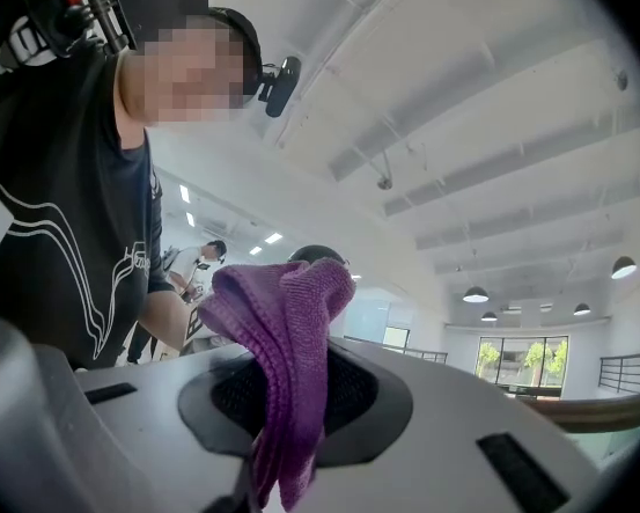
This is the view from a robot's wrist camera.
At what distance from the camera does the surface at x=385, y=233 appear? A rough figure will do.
Approximately 431 centimetres.
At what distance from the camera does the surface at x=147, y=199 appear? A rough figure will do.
Approximately 25 centimetres.
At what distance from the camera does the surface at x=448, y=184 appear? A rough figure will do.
Approximately 293 centimetres.
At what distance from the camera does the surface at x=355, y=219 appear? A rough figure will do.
Approximately 378 centimetres.
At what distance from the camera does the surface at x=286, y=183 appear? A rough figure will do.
Approximately 287 centimetres.
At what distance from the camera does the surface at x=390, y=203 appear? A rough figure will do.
Approximately 395 centimetres.
